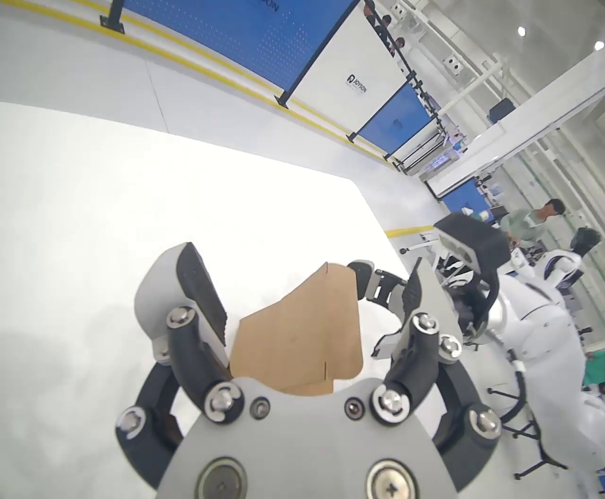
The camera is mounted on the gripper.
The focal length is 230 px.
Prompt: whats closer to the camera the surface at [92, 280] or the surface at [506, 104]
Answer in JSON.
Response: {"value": "surface at [92, 280]"}

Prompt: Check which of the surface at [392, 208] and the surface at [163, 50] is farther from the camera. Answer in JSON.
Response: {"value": "surface at [392, 208]"}

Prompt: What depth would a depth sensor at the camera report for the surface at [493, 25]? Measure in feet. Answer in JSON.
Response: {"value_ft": 12.5}

